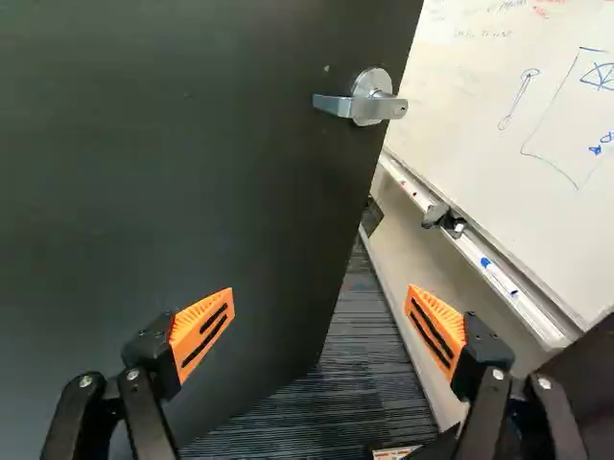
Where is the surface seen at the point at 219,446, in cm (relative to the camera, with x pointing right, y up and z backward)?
(-31.6, -67.6, -73.3)

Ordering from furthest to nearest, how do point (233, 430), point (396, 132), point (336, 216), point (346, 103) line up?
point (396, 132) → point (233, 430) → point (336, 216) → point (346, 103)

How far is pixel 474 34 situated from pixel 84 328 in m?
1.220

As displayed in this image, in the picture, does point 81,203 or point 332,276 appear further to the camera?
point 332,276

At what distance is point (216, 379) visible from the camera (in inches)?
24.16

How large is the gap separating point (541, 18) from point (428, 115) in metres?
0.446

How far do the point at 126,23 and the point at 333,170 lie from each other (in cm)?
31.3

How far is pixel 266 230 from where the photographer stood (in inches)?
16.57

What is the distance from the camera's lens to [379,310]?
1.287 meters

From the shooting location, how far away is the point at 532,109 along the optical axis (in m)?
0.527

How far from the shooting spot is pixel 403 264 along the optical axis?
1257 millimetres

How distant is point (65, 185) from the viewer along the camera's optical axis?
23.8cm

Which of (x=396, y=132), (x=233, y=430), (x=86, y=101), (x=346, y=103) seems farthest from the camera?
(x=396, y=132)

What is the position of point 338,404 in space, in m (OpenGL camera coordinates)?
(0.087, -0.645, -0.886)

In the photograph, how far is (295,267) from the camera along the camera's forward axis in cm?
52.9

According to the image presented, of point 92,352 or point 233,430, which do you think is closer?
point 92,352

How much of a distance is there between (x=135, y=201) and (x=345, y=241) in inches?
16.75

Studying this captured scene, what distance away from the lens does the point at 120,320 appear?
36.0cm

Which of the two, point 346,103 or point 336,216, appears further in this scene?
point 336,216

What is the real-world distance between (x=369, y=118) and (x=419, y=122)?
2.814 feet

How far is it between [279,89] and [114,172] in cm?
22.0

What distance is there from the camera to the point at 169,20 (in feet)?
0.691

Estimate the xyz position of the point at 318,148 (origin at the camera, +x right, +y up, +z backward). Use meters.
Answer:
(0.004, 0.153, -0.380)
